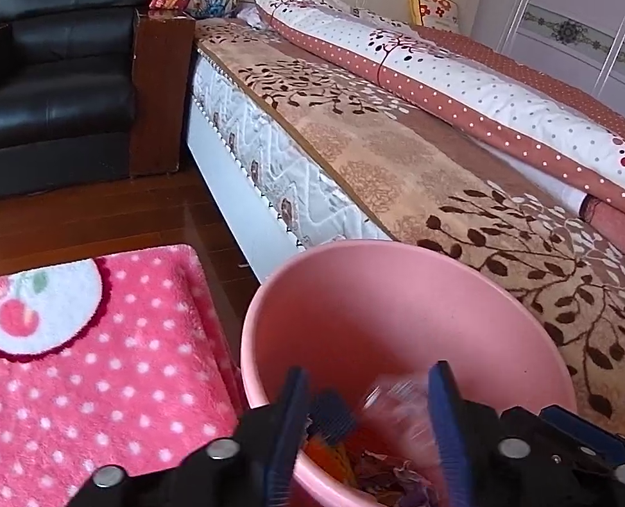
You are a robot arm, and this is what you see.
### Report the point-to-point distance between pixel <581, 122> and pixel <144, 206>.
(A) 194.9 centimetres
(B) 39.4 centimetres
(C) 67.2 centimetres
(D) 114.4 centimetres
D

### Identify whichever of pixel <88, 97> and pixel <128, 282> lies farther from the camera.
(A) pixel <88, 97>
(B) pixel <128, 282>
A

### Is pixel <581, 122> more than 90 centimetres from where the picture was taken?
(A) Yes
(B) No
B

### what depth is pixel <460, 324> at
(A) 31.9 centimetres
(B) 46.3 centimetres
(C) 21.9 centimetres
A

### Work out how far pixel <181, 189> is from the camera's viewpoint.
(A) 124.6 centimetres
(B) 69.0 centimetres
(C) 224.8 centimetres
A

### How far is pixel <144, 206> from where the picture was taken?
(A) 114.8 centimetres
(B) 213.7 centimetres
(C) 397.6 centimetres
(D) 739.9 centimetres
A

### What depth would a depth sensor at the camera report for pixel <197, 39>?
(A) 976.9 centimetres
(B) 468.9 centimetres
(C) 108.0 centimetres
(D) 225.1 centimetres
C

